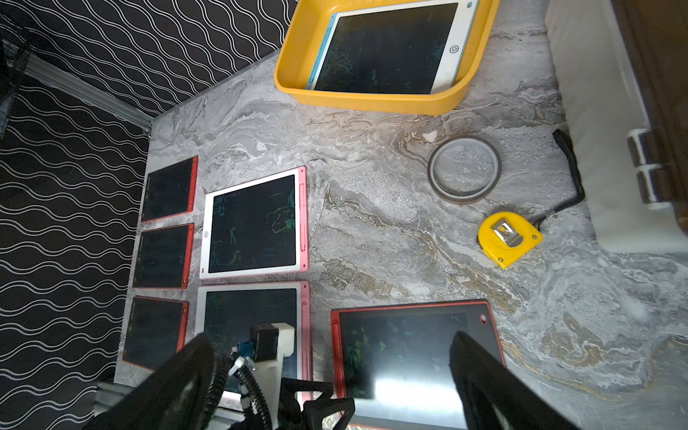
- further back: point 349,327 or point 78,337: Point 78,337.
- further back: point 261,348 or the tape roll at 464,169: The tape roll at 464,169.
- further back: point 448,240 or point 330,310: Point 330,310.
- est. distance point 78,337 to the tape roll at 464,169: 94.7 cm.
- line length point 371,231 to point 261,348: 22.1 cm.
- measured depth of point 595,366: 25.7 cm.
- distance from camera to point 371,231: 39.5 cm.
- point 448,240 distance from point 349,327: 19.3 cm.
